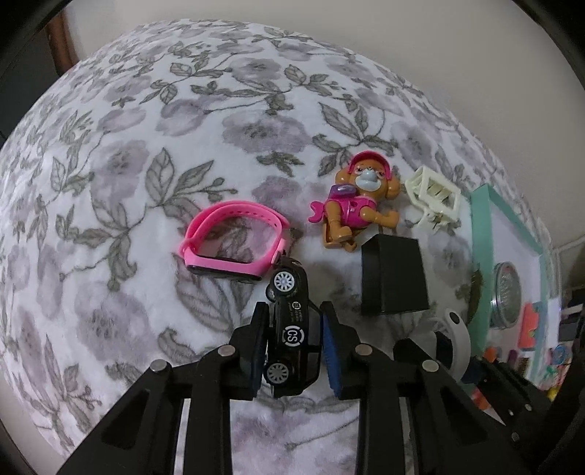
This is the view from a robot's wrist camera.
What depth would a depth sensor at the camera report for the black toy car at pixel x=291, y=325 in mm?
99

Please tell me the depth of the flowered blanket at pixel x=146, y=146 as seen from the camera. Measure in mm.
150

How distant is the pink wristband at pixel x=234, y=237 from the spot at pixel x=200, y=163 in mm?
68

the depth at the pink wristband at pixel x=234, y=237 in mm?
144

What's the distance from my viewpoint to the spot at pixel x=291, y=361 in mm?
94

